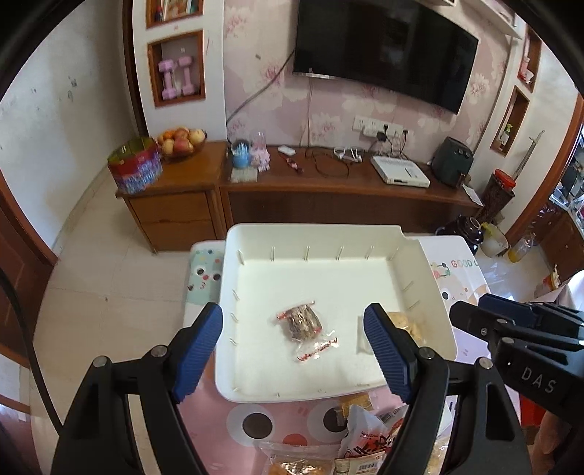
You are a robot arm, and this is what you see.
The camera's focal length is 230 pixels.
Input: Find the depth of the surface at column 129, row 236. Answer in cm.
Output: 121.6cm
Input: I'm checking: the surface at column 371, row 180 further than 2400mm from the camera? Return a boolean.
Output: false
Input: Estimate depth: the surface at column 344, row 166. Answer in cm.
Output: 119.2cm
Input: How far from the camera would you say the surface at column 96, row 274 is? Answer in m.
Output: 1.007m
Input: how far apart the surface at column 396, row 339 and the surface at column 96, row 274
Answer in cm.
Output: 158.3cm
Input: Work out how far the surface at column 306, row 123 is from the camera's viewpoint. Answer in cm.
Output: 119.0cm
